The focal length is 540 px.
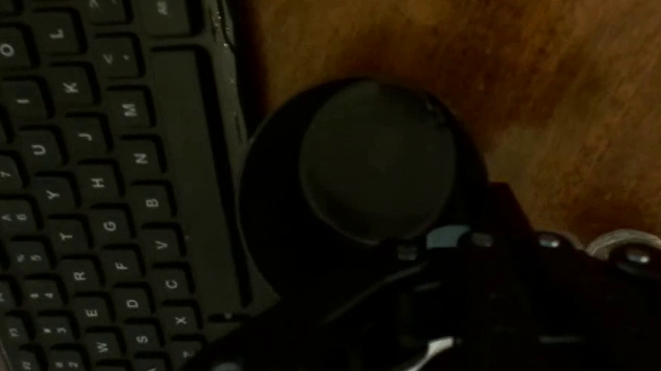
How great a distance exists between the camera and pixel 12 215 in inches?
9.21

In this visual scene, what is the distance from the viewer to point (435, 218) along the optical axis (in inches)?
7.65

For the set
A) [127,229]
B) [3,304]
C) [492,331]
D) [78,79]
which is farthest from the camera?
[3,304]

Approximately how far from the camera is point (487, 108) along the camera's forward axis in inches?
7.47

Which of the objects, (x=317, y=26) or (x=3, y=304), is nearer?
(x=317, y=26)

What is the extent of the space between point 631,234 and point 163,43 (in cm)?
18.6

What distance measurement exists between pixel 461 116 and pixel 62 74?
0.145m

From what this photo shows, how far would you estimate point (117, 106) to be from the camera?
0.673ft

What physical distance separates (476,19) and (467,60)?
0.014m

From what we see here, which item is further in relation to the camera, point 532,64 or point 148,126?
point 148,126

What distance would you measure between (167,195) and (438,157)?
0.349 ft

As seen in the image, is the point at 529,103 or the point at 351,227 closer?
the point at 529,103

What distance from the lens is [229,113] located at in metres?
0.203

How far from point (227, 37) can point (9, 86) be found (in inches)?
3.29

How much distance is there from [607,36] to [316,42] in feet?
0.329

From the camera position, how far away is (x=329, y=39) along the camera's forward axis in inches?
7.63

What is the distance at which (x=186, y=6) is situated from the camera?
185mm

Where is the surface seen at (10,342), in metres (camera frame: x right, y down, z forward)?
(-0.145, 0.071, 0.266)

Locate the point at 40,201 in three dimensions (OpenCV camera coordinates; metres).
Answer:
(-0.116, 0.006, 0.231)

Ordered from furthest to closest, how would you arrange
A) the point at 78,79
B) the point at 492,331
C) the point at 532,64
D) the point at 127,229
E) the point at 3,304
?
the point at 3,304
the point at 127,229
the point at 78,79
the point at 532,64
the point at 492,331

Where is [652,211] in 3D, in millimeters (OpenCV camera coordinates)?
(121, 10, 193)

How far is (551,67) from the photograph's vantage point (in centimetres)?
17.8

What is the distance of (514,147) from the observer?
0.194m
